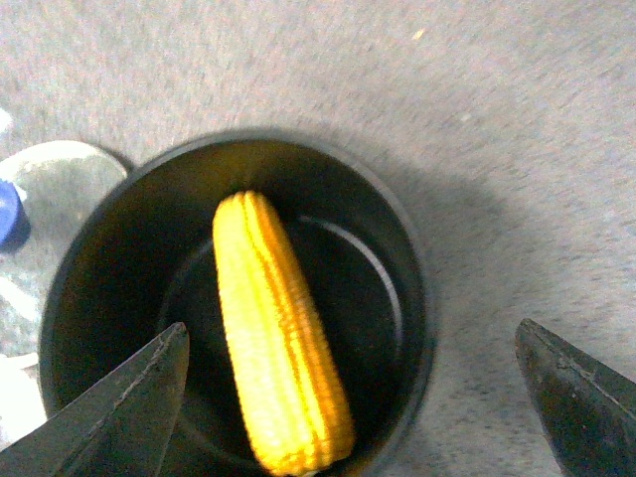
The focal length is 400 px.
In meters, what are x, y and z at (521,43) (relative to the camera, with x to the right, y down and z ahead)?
(0.149, -0.147, 0.287)

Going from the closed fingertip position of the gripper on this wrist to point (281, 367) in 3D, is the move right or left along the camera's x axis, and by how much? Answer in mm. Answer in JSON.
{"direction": "left", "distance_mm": 25}

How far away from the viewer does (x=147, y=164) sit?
20.4cm

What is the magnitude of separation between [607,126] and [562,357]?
0.790ft

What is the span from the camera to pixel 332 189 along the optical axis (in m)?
0.210

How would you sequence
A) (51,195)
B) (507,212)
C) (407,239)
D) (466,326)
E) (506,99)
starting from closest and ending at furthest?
1. (407,239)
2. (466,326)
3. (507,212)
4. (506,99)
5. (51,195)

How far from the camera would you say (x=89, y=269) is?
0.203 meters

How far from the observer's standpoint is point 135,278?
0.231m

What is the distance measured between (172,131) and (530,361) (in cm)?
29.4

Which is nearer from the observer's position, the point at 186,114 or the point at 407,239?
the point at 407,239

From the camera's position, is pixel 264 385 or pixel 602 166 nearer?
pixel 264 385

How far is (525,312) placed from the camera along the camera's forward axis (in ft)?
0.735

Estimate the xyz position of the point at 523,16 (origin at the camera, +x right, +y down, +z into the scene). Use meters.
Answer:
(0.154, -0.171, 0.295)

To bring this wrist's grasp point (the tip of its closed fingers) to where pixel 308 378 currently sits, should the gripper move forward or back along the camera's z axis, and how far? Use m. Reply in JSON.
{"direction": "forward", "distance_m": 0.081}

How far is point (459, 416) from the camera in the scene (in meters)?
0.211

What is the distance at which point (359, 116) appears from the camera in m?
0.287

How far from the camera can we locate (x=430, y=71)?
11.48 inches

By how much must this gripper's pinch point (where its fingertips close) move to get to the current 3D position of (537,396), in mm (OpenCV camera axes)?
(43, 13, -9)

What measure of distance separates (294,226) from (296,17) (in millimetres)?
196

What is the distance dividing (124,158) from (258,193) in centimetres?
14.3

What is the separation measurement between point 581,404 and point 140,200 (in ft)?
0.678

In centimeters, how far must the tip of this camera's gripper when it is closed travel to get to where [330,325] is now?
13.3

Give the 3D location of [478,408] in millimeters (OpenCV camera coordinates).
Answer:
(86, 89, 211)

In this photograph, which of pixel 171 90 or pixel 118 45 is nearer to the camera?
pixel 171 90

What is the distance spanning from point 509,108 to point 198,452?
0.292 meters

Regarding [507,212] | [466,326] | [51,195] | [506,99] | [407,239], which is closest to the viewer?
[407,239]

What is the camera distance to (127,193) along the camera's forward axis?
0.204m
